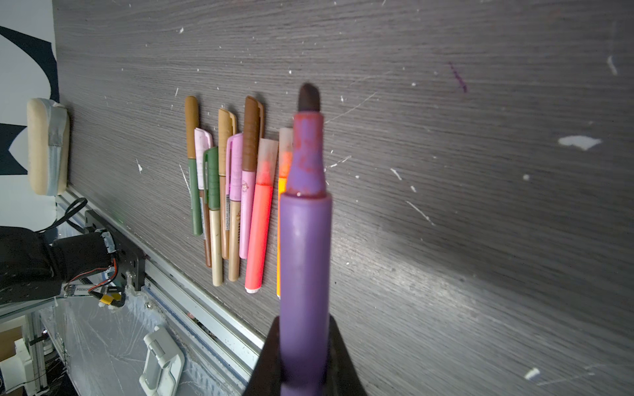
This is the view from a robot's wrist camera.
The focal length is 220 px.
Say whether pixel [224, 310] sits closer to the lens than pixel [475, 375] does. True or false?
False

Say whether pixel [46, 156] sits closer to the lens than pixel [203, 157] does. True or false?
False

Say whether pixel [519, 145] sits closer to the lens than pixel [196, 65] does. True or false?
True

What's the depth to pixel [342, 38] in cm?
15.0

